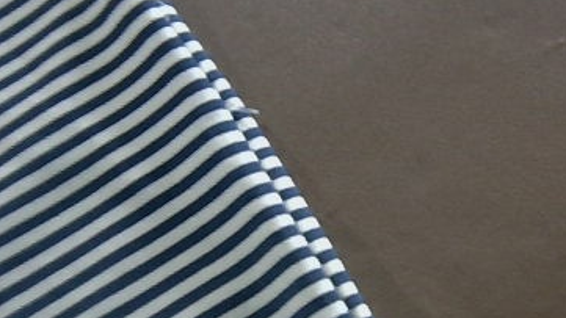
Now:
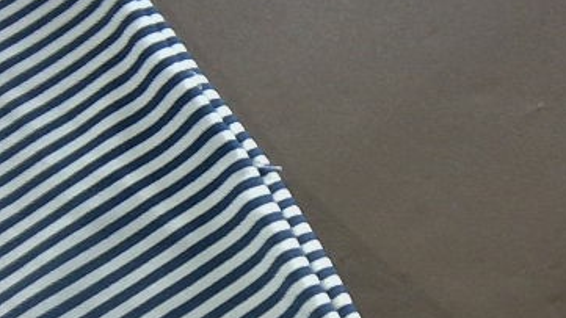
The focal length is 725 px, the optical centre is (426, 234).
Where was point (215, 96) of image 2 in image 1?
[184, 29]
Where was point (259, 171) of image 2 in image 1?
[237, 112]
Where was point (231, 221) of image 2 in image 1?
[203, 168]
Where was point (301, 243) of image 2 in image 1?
[283, 193]
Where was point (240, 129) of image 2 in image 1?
[217, 65]
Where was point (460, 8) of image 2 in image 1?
out of view
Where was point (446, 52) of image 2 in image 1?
out of view
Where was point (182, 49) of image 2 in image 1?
out of view
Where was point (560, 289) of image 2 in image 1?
out of view
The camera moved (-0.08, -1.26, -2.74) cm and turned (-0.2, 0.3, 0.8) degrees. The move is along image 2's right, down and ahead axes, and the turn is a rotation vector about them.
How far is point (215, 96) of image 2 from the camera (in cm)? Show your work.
In image 1: (184, 29)
Lens distortion: small
With the camera's turn undone = (184, 29) rotated by (0.2, -0.3, -0.8) degrees = (177, 29)
Disparity in y = 29 - 96 = -67 px
Pixels from centre = 29 - 234 = -205 px
Depth = (focal length * move down - pixels from centre * move ahead) / disparity = (725 * (-1.26) - (-205) * (-2.74)) / (-67) = (-913.5 - 561.7) / (-67) = -1475.2 / (-67) = 22.0 cm
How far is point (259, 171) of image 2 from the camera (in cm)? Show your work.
In image 1: (237, 112)
Lens distortion: small
With the camera's turn undone = (237, 112) rotated by (0.2, -0.3, -0.8) degrees = (231, 112)
Disparity in y = 112 - 171 = -59 px
Pixels from centre = 112 - 234 = -122 px
Depth = (focal length * move down - pixels from centre * move ahead) / disparity = (725 * (-1.26) - (-122) * (-2.74)) / (-59) = (-913.5 - 334.28) / (-59) = -1247.78 / (-59) = 21.1 cm
